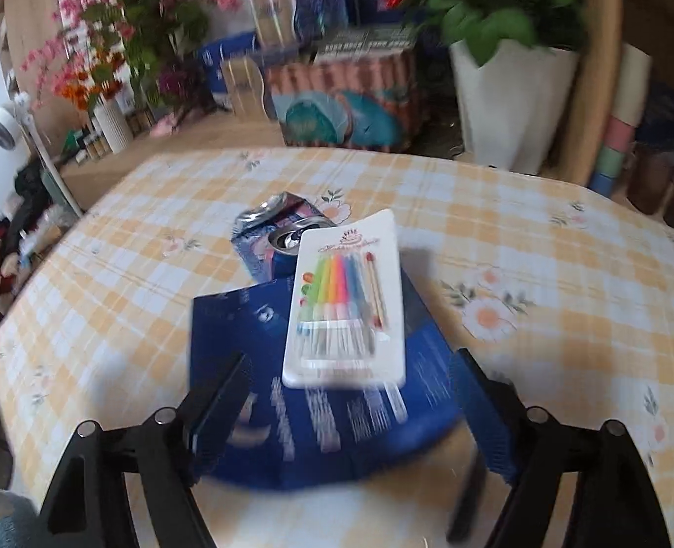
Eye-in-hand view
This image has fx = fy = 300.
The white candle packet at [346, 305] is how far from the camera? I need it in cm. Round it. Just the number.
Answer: 17
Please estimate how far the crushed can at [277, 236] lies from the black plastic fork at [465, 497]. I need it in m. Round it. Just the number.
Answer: 0.22
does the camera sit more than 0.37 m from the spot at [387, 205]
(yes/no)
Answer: No
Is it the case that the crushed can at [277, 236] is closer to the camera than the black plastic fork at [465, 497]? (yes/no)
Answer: No
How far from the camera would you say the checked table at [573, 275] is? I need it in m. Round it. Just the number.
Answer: 0.20
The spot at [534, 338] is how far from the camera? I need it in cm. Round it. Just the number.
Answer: 17
